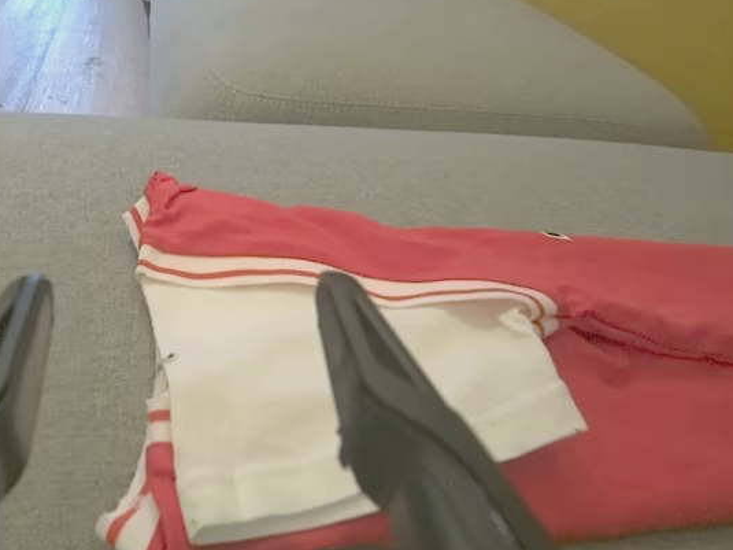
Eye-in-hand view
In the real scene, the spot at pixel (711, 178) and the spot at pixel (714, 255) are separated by 16.1 centimeters, point to point.
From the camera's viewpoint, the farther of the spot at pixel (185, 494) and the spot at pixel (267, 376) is the spot at pixel (267, 376).
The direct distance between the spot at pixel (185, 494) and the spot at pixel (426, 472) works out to 12.1 centimeters.
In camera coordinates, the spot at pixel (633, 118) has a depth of 74.1 centimeters.
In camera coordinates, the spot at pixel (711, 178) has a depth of 50.4 centimeters.
